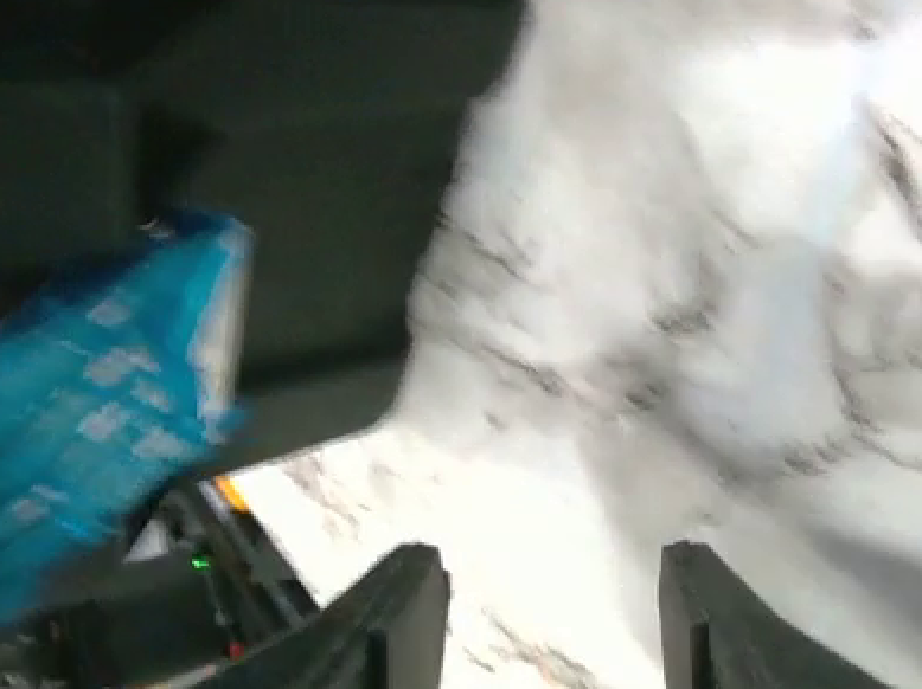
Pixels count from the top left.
end effector lateral offset to the blurred teal latch (centimetres; positive means right) = -7.7
measured fingertip distance to the marble (centimetres) = 10.2
forward reach from the gripper tips to the blurred teal latch (centimetres) = 1.0
